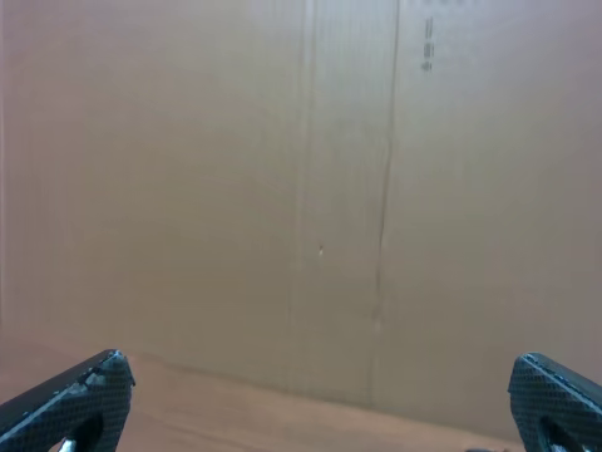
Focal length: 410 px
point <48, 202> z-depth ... 852 millimetres
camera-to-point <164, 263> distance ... 767 millimetres
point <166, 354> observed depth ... 779 millimetres
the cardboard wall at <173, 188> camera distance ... 750 millimetres
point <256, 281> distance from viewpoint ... 709 millimetres
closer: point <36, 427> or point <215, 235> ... point <36, 427>
